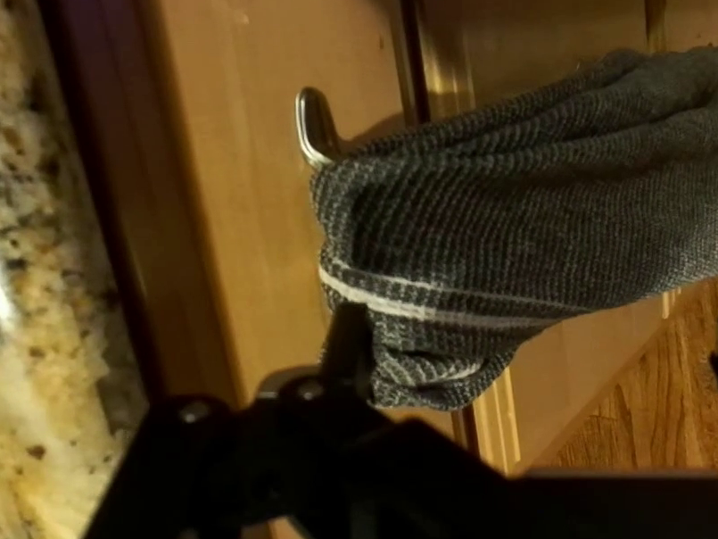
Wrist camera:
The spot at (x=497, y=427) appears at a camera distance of 0.347 m.
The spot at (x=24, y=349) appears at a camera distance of 0.150 m.
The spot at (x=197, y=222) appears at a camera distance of 0.204 m.
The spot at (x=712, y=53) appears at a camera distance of 0.423 m.
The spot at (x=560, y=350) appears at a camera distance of 0.388 m.
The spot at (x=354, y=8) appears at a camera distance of 0.248 m.
